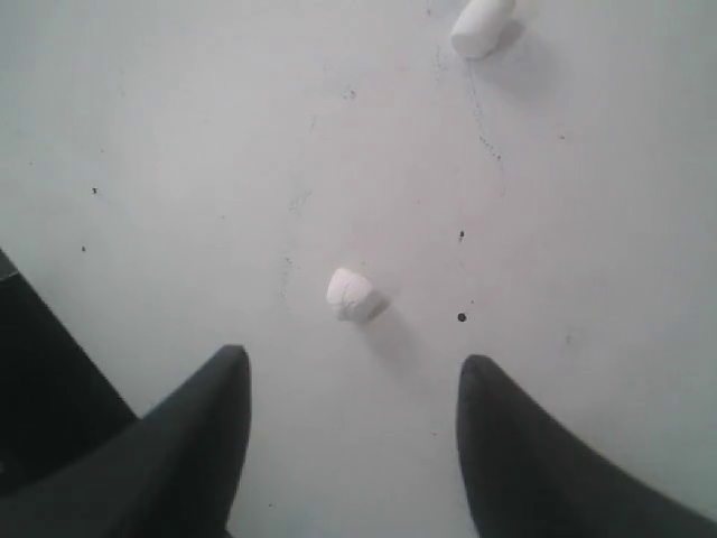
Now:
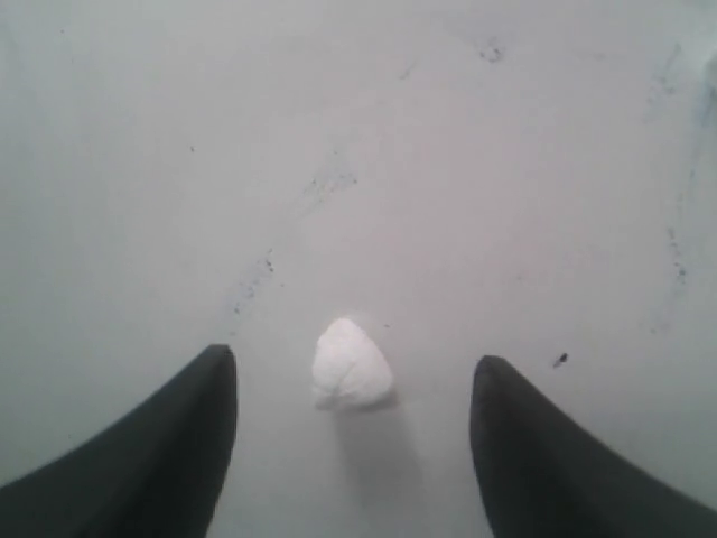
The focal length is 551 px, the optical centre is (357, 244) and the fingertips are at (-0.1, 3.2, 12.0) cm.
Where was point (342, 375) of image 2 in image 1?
[343, 293]
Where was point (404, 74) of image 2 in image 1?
[312, 126]
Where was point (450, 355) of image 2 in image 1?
[401, 260]
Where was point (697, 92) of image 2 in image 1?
[458, 62]
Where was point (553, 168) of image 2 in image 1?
[408, 137]
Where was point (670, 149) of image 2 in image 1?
[460, 97]
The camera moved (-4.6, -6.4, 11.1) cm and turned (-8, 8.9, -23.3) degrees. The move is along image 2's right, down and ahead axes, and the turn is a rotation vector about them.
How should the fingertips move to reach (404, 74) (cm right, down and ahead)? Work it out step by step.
Same point in image 1: (312, 126)
Lens distortion: small
Without the rotation = (312, 126) rotated by (8, -8.9, 23.3) degrees = (293, 15)
Parallax in x = 293 - 404 = -111 px
Pixels from centre = 293 - 357 = -64 px
Depth = (focal length * move right - pixels from centre * move ahead) / parallax = (551 * (-4.6) - (-64) * 11.1) / (-111) = (-2534.6 - (-710.4)) / (-111) = -1824.2 / (-111) = 16.4 cm
Right of the camera = (x - centre x) * depth / focal length = (404 - 357) * 16.4 / 551 = 1.4 cm
Down from the camera = (y - centre y) * depth / focal length = (74 - 244) * 16.4 / 551 = -5.1 cm
From the fingertips = (right, down, depth) - fingertips = (1.4, -5.1, 16.4) - (-0.1, 3.2, 12.0) = (1.5, -8.3, 4.4) cm
If I closed now, would that point be between the fingertips? no
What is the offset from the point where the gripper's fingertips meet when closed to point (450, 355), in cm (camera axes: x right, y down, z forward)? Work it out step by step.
Same point in image 1: (401, 260)
Lens distortion: small
Without the rotation = (401, 260) rotated by (8, -8.9, 23.3) degrees = (323, 184)
Parallax in y = 184 - 355 = -171 px
Pixels from centre = 184 - 244 = -60 px
Depth = (focal length * move down - pixels from centre * move ahead) / parallax = (551 * (-6.4) - (-60) * 11.1) / (-171) = (-3526.4 - (-666)) / (-171) = -2860.4 / (-171) = 16.7 cm
Right of the camera = (x - centre x) * depth / focal length = (450 - 357) * 16.7 / 551 = 2.8 cm
Down from the camera = (y - centre y) * depth / focal length = (355 - 244) * 16.7 / 551 = 3.4 cm
From the fingertips = (right, down, depth) - fingertips = (2.8, 3.4, 16.7) - (-0.1, 3.2, 12.0) = (2.9, 0.2, 4.7) cm
If I closed now, would that point be between the fingertips? no
